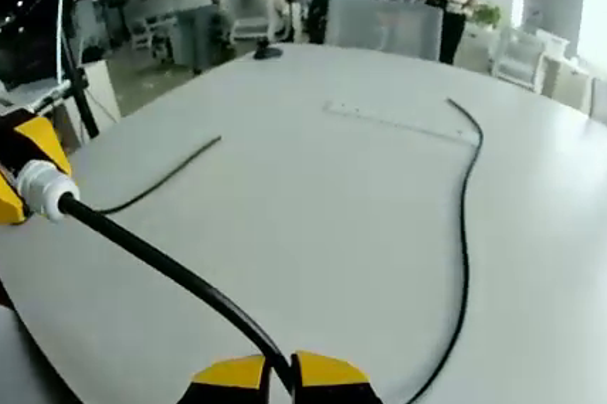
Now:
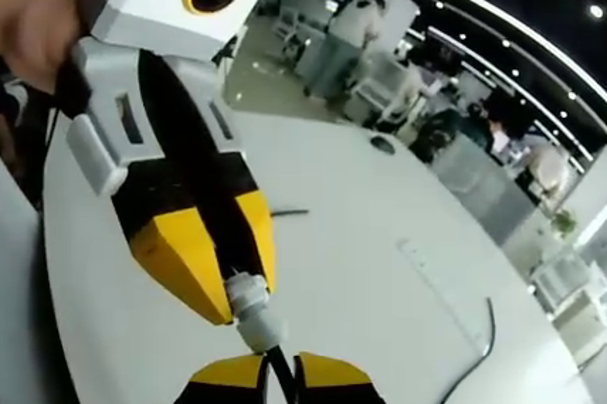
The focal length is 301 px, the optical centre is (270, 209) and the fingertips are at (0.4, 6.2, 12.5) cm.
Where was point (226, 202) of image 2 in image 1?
[7, 136]
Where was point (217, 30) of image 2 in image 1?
out of view
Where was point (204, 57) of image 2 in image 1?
out of view
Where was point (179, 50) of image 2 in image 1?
out of view
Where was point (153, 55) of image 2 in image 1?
out of view
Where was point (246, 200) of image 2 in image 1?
[24, 126]
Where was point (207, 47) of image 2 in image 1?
out of view
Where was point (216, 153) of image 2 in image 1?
out of view
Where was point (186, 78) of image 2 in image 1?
out of view
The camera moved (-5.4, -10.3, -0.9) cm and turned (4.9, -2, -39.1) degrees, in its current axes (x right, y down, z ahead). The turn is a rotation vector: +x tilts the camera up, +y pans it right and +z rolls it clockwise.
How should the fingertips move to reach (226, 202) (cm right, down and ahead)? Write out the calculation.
In image 1: (7, 136)
Lens distortion: too large to triangulate
Depth by eye: about 13.1 cm
Right of the camera = (x - centre x) * depth / focal length = (226 - 270) * 13.1 / 301 = -1.9 cm
Down from the camera = (y - centre y) * depth / focal length = (202 - 209) * 13.1 / 301 = -0.3 cm
Offset = (right, down, depth) - fingertips = (-1.9, -0.3, 13.1) - (0.4, 6.2, 12.5) = (-2.3, -6.5, 0.6) cm
Would closing now pinch that exact spot? no
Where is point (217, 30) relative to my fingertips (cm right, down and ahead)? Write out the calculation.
In image 1: out of view, so can't triangulate
Depth by eye: about 13.1 cm
Right of the camera: about -2.7 cm
Down from the camera: about -9.1 cm
Offset = (right, down, depth) - fingertips = (-2.7, -9.1, 13.1) - (0.4, 6.2, 12.5) = (-3.1, -15.3, 0.6) cm
Would closing now pinch that exact spot? no
